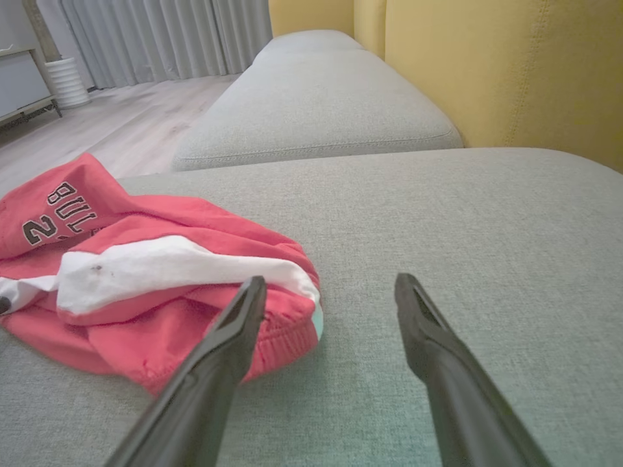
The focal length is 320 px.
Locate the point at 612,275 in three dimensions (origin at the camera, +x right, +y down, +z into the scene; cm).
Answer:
(20.2, 2.7, 19.8)

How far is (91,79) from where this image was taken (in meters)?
3.498

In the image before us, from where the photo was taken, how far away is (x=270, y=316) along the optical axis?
0.448 ft

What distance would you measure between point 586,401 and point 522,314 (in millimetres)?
54

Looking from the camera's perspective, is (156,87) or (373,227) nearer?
(373,227)

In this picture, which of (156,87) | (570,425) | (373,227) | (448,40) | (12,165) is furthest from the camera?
(156,87)

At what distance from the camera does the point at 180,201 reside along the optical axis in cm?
22.3

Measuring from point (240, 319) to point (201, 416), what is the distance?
0.029m

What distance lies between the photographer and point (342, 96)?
68.8cm

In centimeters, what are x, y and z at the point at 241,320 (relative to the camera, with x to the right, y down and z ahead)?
(-1.9, 2.4, 8.7)

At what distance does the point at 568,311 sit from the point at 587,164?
0.291 meters

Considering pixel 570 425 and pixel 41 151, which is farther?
pixel 41 151

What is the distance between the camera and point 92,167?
226 mm

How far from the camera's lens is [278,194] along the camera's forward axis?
0.319m

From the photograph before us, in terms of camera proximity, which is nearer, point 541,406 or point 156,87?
point 541,406

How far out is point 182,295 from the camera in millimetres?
160

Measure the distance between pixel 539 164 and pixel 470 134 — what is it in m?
0.262

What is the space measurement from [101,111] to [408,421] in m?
3.155

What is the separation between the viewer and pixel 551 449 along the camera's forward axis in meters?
0.123

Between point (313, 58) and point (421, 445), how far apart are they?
125.5 cm

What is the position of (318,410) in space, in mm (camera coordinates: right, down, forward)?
(3, 86, 149)

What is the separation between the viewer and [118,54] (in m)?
3.380

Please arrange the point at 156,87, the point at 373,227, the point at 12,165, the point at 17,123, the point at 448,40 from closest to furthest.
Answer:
the point at 373,227 < the point at 448,40 < the point at 12,165 < the point at 17,123 < the point at 156,87
